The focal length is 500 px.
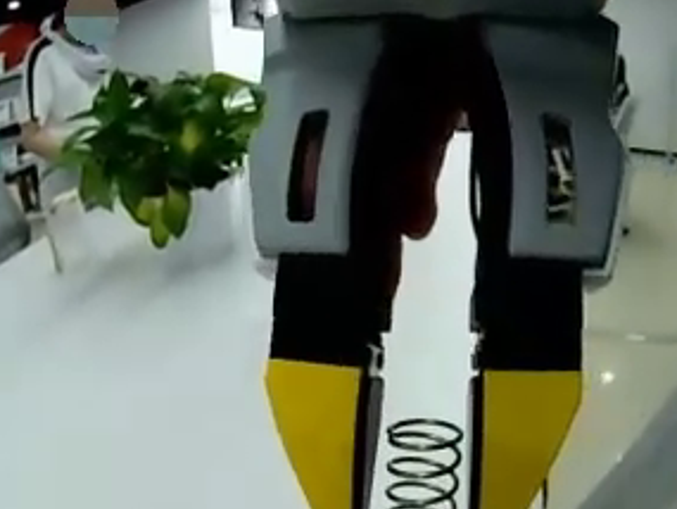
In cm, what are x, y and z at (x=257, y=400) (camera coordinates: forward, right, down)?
(45.8, -7.9, 13.5)

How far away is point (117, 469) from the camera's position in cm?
38.9

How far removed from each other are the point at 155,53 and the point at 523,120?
6.73 m

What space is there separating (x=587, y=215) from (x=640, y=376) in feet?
6.03

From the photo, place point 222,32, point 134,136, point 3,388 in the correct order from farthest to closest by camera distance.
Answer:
point 222,32, point 134,136, point 3,388

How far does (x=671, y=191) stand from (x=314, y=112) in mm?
4585

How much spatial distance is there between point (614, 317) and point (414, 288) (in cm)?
169.8

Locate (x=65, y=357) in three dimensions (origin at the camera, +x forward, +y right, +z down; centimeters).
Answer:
(58.8, -36.7, 11.8)

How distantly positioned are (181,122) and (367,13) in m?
0.64

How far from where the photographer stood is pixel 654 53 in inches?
166.30

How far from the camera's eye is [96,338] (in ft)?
2.05

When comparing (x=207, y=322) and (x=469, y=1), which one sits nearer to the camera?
(x=469, y=1)

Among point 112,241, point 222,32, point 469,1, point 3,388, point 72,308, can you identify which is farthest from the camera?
point 222,32

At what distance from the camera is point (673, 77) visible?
4.22 meters

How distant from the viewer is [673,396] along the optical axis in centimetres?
21.2

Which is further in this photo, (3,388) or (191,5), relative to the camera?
(191,5)

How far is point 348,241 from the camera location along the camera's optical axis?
10.4 centimetres

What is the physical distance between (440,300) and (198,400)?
0.30 metres

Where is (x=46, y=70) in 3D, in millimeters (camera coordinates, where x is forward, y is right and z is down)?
(1216, -857, -561)

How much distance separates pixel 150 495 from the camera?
0.36 m

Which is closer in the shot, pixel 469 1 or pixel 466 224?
pixel 469 1

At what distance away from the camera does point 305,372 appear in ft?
0.33

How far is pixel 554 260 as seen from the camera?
0.308 feet
